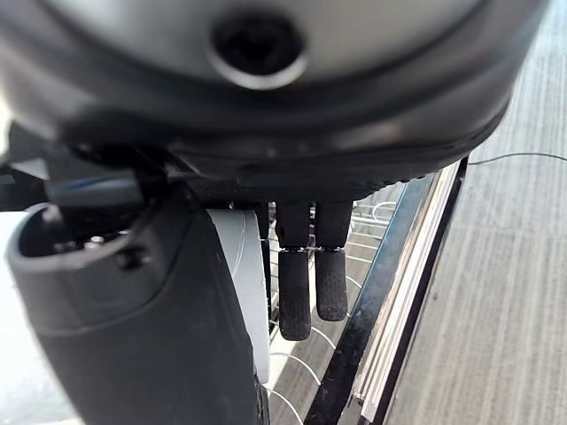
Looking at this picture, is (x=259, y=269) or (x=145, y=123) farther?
(x=259, y=269)

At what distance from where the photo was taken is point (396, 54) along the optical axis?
0.145 ft

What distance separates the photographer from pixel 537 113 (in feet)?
2.87

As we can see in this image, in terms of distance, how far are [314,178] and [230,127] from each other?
3.0 cm

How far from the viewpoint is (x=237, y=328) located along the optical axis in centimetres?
7.3

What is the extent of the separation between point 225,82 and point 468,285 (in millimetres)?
728

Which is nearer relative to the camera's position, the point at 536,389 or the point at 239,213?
the point at 239,213

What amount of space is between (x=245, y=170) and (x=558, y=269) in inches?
30.88

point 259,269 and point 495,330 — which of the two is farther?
point 495,330

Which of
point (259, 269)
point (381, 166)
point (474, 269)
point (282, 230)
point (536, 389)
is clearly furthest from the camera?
point (474, 269)

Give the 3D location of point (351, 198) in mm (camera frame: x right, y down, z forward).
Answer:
(26, -9, 99)

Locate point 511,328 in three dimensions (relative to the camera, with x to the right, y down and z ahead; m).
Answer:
(0.455, 0.210, 0.525)

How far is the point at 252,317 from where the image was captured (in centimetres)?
9.2

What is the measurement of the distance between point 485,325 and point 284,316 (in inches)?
23.38

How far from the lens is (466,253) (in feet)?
2.15

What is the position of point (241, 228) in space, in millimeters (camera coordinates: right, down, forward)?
(-15, 3, 96)

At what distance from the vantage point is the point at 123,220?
0.05 meters

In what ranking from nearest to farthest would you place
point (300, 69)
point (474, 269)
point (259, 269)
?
1. point (300, 69)
2. point (259, 269)
3. point (474, 269)

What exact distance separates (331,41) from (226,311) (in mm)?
62

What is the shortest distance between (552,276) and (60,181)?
80.1 cm

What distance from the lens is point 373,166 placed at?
0.07 meters

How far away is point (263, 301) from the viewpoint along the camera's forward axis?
9.5cm

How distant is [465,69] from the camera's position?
0.158ft
